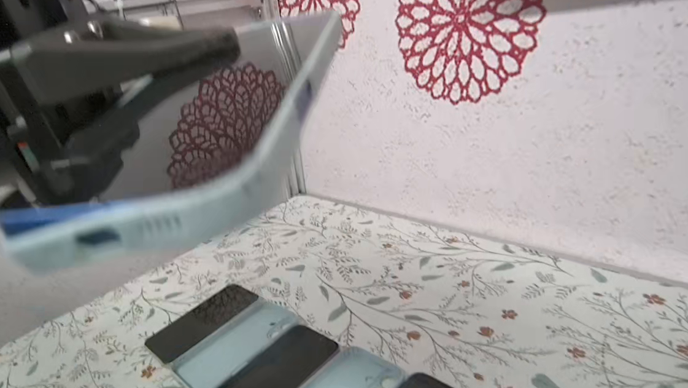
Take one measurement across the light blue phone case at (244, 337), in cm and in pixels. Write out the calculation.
Physical size ≈ 15.1 cm
Edge pixels: (183, 384), (284, 308)
Size in pixels = √((284 - 183)² + (384 - 308)²) = 126 px
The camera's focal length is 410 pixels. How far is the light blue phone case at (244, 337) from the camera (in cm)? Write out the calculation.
Distance from the camera = focal length · physical size / size in pixels = 410 · 15.1 / 126 = 49.1 cm
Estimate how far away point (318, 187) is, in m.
0.905
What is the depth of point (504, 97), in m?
0.555
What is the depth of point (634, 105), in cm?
46.1
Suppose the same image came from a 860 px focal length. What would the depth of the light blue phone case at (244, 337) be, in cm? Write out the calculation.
Distance from the camera = focal length · physical size / size in pixels = 860 · 15.1 / 126 = 103.1 cm
